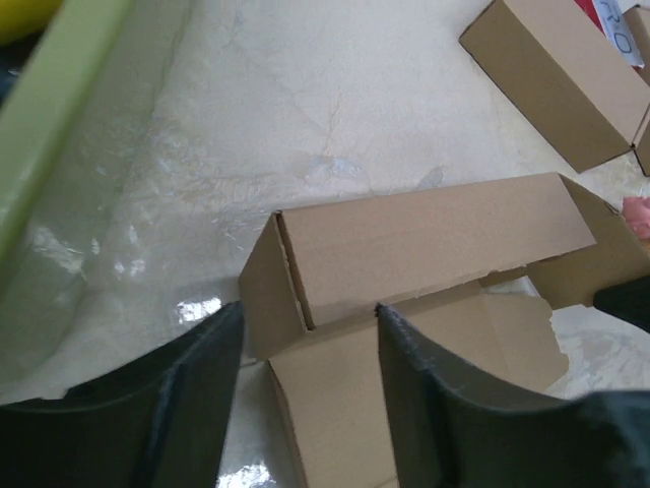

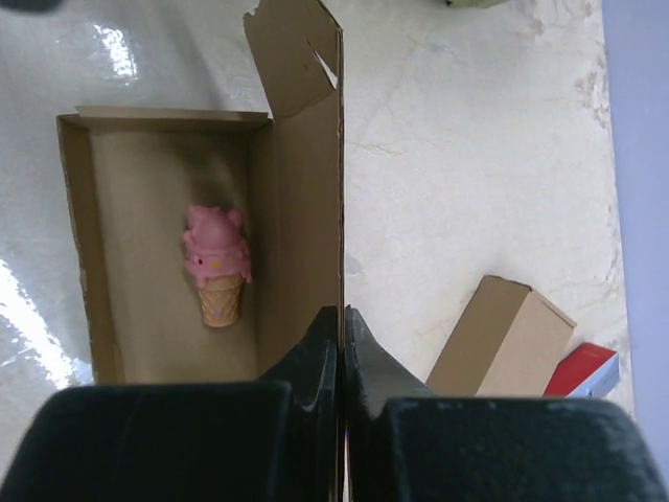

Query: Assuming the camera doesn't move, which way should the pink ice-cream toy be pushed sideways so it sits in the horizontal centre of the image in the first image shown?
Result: left
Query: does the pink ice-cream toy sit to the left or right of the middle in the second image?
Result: left
